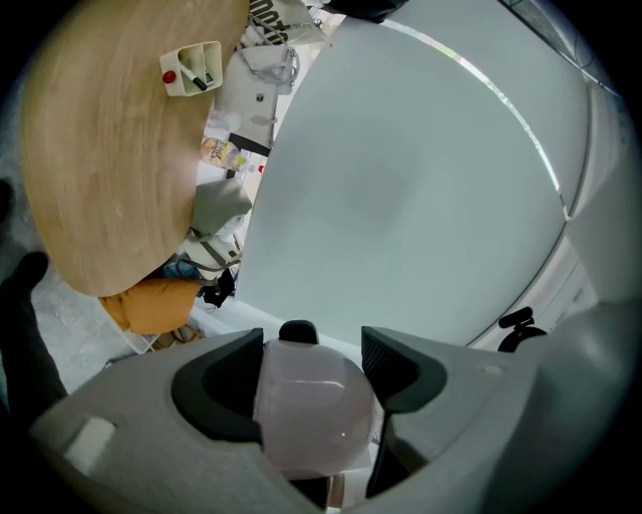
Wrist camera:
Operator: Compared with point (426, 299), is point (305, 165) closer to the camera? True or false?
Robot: true
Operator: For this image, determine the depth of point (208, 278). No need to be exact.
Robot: 64 cm
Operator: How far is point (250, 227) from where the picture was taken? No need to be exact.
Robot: 70 cm
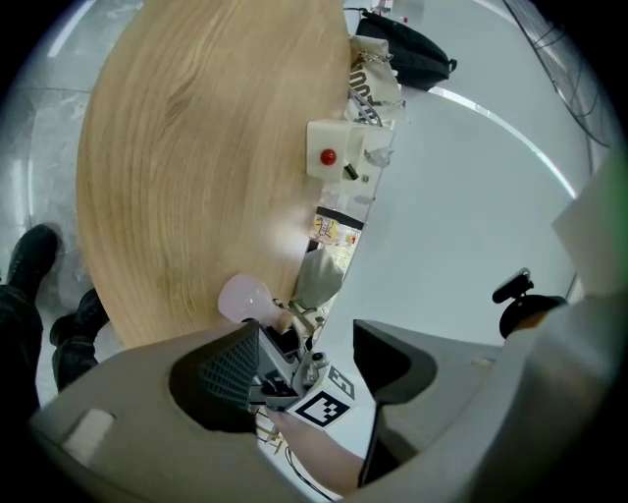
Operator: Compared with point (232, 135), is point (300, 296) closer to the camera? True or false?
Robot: false
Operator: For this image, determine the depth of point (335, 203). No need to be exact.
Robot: 50 cm
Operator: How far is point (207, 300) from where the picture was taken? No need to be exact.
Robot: 16 cm
